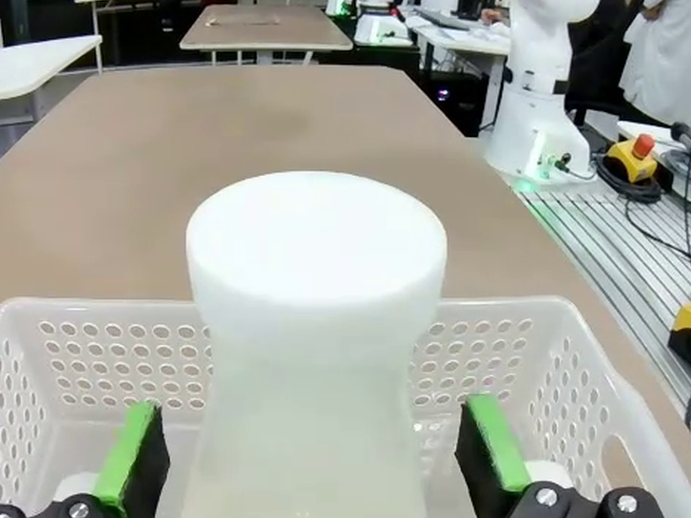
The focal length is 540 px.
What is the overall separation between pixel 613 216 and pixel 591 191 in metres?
0.07

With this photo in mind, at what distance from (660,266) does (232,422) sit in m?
0.79

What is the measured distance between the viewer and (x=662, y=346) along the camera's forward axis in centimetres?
56.9

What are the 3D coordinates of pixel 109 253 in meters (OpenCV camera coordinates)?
(-0.187, -0.005, 0.397)

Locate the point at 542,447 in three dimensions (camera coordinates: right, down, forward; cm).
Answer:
(10.3, 9.7, 25.2)

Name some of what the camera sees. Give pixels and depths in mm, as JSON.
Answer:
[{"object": "flask", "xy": [313, 390], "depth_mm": 100}]

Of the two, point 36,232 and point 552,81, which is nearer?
point 36,232

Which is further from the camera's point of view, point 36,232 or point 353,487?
point 36,232

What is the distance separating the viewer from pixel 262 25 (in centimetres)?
200.2

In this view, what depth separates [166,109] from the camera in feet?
2.35

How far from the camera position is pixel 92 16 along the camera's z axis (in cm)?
412.4

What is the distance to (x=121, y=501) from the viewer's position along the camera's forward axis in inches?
3.81

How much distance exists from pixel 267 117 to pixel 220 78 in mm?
238

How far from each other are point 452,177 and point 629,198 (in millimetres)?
536

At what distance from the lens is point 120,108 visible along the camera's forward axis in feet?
2.37

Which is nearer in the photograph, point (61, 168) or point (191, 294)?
point (191, 294)

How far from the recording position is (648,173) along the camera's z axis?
0.93m

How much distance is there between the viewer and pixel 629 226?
2.667 ft
